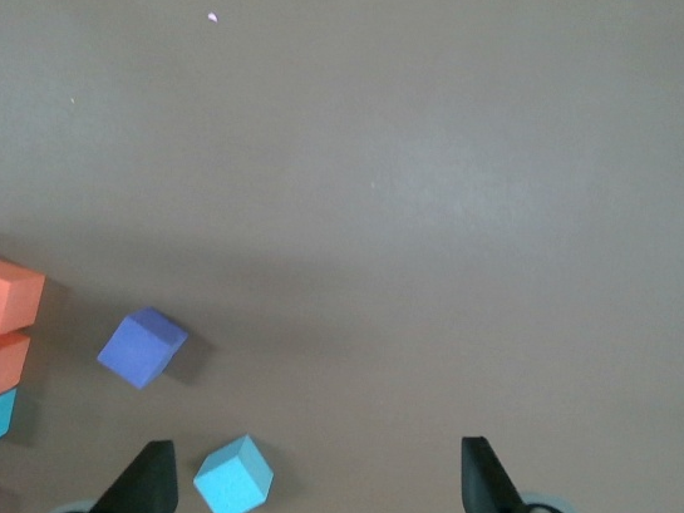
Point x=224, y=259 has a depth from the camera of 0.571 m.
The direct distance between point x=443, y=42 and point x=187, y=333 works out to 0.445 m.
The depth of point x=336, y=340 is 0.573 m.
